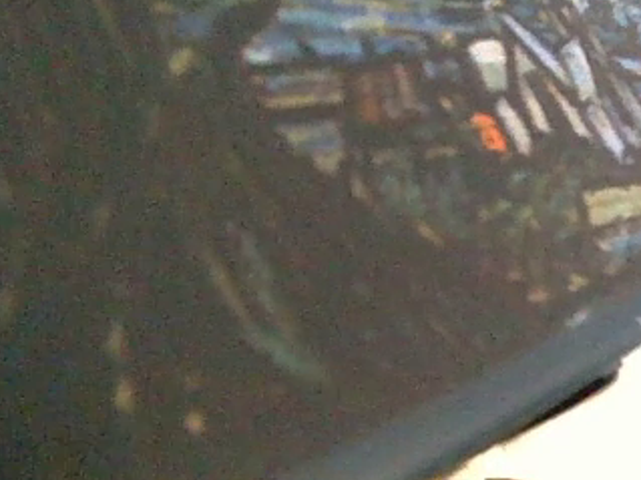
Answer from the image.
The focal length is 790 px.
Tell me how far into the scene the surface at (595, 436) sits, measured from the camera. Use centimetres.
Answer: about 28.7 centimetres
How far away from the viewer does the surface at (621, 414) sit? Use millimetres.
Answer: about 300 millimetres
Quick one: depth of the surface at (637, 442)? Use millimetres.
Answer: about 310 millimetres
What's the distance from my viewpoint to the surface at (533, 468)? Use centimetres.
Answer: about 25.9 centimetres
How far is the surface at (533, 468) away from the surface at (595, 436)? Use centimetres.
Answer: about 4.2 centimetres
